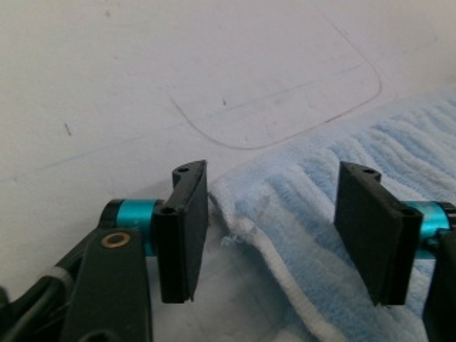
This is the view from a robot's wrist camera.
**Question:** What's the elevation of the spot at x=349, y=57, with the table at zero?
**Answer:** 0.0 centimeters

